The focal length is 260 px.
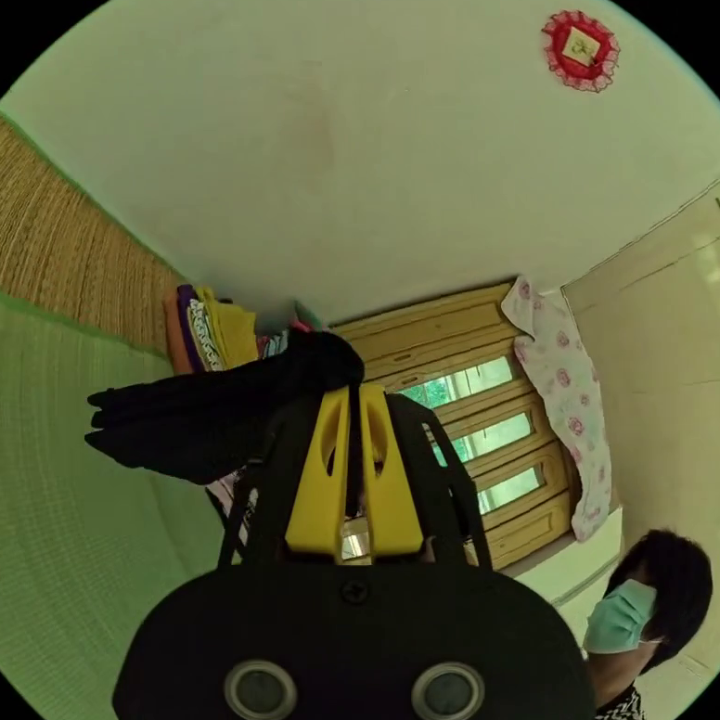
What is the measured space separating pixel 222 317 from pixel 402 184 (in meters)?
0.713

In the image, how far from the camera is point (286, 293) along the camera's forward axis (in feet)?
3.862

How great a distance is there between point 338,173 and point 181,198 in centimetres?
42.3

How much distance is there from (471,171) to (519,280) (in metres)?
1.343

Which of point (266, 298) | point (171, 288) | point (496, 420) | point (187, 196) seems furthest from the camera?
point (496, 420)

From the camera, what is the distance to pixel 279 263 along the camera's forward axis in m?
0.948

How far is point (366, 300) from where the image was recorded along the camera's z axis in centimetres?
153.8

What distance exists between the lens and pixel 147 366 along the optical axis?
20.96 inches

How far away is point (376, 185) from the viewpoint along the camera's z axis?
72.0 centimetres

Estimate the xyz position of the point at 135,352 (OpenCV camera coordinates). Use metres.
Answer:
(-0.546, -0.037, 0.494)

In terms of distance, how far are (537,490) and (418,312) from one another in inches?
61.91

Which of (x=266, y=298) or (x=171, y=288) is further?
(x=266, y=298)

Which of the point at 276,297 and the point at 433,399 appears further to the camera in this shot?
the point at 433,399

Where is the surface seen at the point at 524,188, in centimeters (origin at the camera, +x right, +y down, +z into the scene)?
(67.4, -72.9, 83.4)

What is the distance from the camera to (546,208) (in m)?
0.977

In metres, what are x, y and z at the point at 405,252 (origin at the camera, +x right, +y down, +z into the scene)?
(0.213, -0.501, 1.161)

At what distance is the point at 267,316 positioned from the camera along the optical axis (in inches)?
51.97

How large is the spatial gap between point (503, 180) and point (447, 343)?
108.6cm

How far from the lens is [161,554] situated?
1.110 ft

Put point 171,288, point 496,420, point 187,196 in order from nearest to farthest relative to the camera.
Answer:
point 187,196
point 171,288
point 496,420

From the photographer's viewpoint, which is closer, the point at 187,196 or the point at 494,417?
the point at 187,196

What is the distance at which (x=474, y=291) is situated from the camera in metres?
1.796

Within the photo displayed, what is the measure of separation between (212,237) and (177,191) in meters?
0.211
